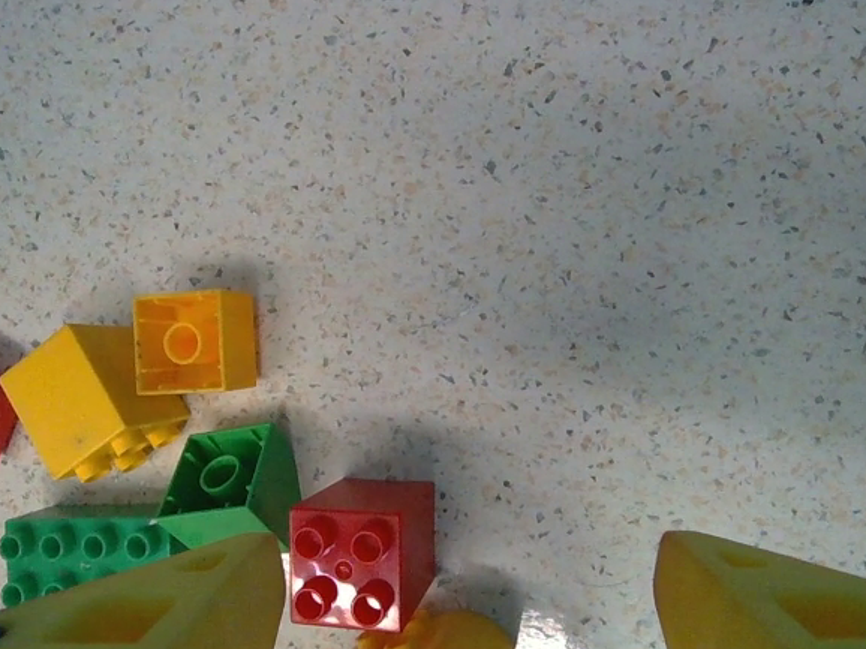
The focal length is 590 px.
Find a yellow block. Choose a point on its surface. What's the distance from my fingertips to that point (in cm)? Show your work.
Where the fingertips would meet: at (467, 562), depth ≈ 9.3 cm
Yellow block: at (83, 412), depth ≈ 17.8 cm
Ahead = object depth − fingertip depth = 17.8 − 9.3 = 8.5 cm
Right of the fingertips ≈ -11.6 cm
Down from the fingertips ≈ -1.4 cm
Total distance = √(ahead² + right² + down²) = √(8.5² + (-11.6)² + (-1.4)²) = 14.4 cm
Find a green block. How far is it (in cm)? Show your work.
Position in the image: (235, 484)
Edge pixels: (170, 484), (299, 486)
Apparent size = √((299 − 170)² + (486 − 484)²) = 129 px
Actual size ≈ 3.9 cm
Depth = focal length × actual size / apparent size = 590 × 3.9 / 129 = 17.8 cm
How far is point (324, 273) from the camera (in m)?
0.196
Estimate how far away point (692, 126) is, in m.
0.174
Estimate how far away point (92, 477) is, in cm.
18.6
